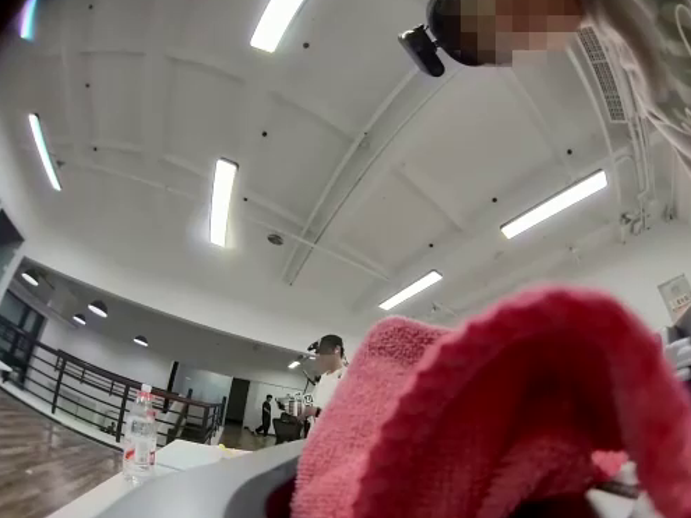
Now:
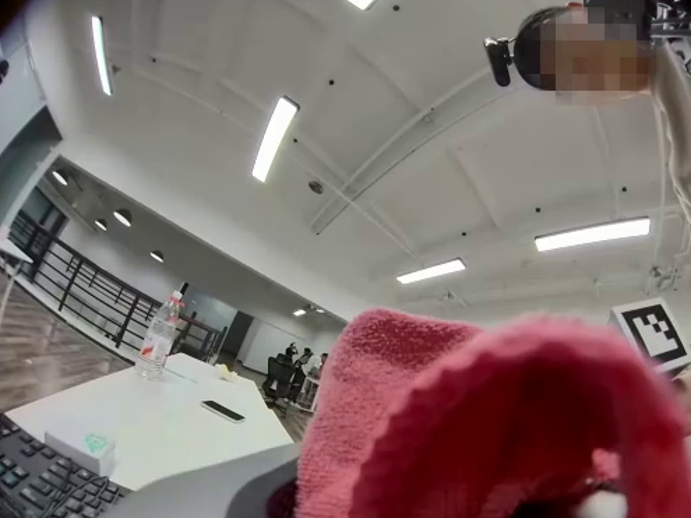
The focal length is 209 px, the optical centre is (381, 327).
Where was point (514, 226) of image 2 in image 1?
[477, 223]
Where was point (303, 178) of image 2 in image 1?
[261, 233]
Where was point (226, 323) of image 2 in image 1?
[224, 393]
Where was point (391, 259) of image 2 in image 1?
[368, 289]
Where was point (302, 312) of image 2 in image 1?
[296, 363]
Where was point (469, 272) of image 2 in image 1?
[447, 280]
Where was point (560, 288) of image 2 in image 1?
[539, 267]
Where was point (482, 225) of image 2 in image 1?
[446, 231]
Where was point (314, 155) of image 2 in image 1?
[267, 209]
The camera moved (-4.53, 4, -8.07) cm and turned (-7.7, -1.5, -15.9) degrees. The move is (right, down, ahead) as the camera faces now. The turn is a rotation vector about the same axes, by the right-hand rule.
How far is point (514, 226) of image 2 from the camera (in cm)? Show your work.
Same point in image 1: (477, 223)
Lens distortion: too large to triangulate
Depth ≈ 224.0 cm
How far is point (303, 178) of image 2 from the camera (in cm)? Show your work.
Same point in image 1: (261, 233)
Lens distortion: too large to triangulate
Depth ≈ 269.0 cm
